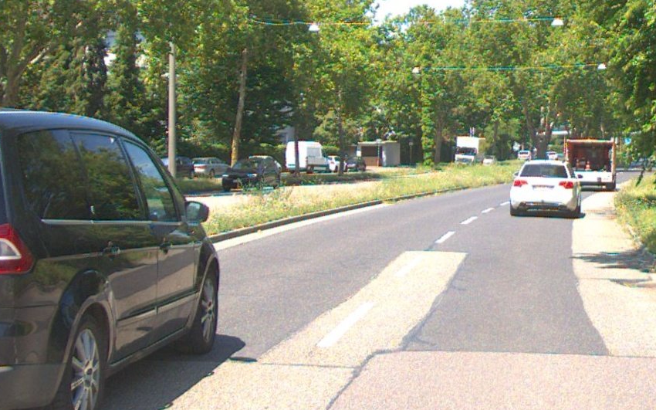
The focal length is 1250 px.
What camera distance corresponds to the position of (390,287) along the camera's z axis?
13.9 m

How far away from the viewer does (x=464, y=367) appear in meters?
8.68

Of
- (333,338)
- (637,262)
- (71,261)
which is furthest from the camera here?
(637,262)

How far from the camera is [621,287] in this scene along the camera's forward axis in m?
14.1

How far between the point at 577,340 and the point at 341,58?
217ft

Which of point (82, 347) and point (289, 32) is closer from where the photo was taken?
point (82, 347)

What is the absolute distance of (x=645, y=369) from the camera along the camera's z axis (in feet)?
27.8

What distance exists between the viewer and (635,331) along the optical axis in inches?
411

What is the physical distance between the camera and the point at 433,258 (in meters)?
17.5

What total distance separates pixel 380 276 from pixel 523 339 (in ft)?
17.4

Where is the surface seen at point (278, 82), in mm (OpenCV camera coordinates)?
(-2839, -6754, 72648)

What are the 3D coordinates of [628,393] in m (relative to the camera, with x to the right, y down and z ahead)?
(1.85, 1.12, 7.58)

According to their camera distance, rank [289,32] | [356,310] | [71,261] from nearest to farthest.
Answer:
[71,261] < [356,310] < [289,32]

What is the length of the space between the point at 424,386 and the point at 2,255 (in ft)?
10.2

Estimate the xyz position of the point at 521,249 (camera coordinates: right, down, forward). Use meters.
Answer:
(2.97, 0.65, 19.04)

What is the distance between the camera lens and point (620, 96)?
30099mm

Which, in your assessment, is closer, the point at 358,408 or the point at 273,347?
the point at 358,408

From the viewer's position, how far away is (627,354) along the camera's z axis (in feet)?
30.1

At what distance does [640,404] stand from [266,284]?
288 inches

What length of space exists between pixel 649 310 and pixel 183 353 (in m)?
5.34

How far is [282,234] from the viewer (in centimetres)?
2174

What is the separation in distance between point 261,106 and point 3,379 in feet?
216

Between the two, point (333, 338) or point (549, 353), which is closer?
point (549, 353)
